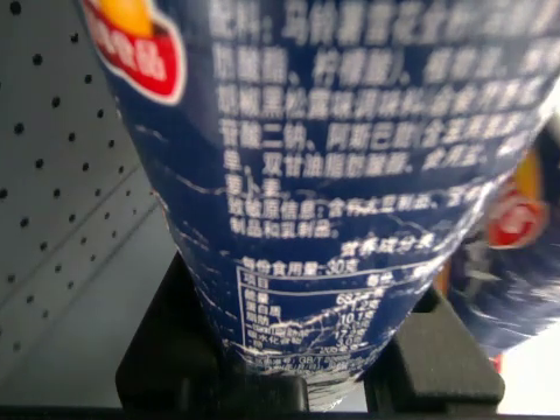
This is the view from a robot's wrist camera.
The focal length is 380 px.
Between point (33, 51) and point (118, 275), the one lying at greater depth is point (118, 275).
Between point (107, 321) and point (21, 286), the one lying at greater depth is point (107, 321).
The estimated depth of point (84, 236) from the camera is 27 centimeters.
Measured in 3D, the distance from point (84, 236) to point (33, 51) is 13 centimeters.
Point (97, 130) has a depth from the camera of 24 centimeters.
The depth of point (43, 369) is 25 centimeters.
